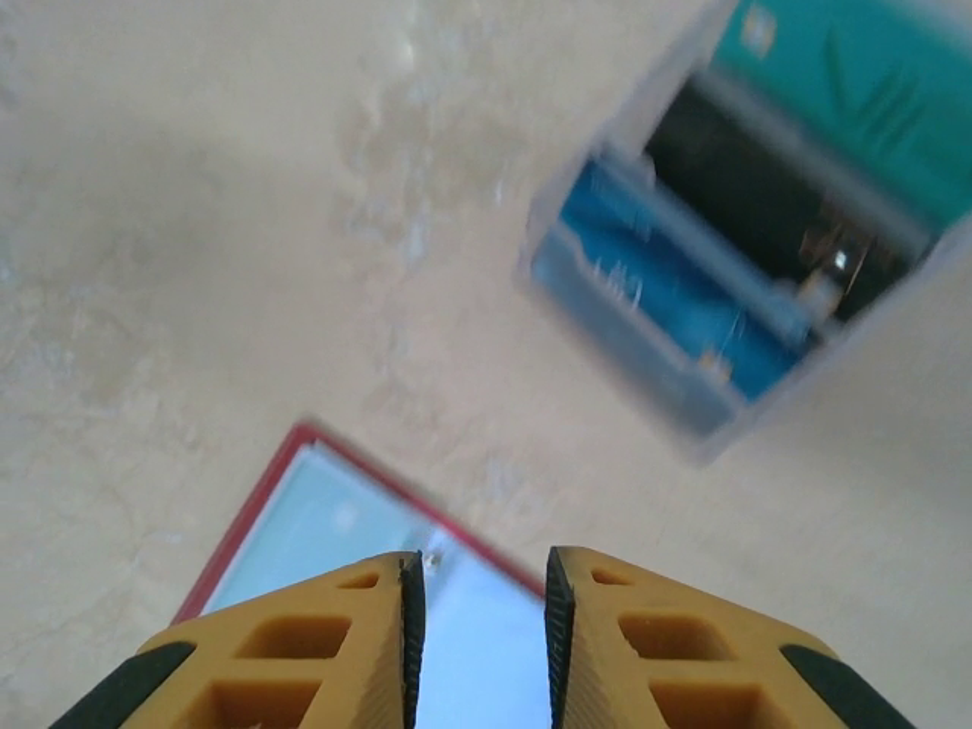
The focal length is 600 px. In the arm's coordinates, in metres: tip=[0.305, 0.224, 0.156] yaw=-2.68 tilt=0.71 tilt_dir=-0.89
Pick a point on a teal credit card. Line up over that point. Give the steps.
Teal credit card: at (872, 75)
Going straight down, the gripper lands at: (556, 531)
Error right in the picture ~ 0.097 m
Error up in the picture ~ 0.128 m
Picture right, in the arm's axes = (cos(yaw), sin(yaw)) = (cos(-2.68), sin(-2.68)) = (-0.895, -0.445)
Picture up, in the arm's axes = (-sin(yaw), cos(yaw)) = (0.445, -0.895)
Move = error right * picture right + error up * picture up = 0.097 * (-0.895, -0.445) + 0.128 * (0.445, -0.895) = (-0.030, -0.158) m
Goal = tip + move = (0.305, 0.224) + (-0.030, -0.158) = (0.275, 0.066) m
Length of the move = sqrt((-0.030)**2 + (-0.158)**2) = 0.161 m
Already lined up (within 0.02 m)? 0.161 >= 0.02, so no
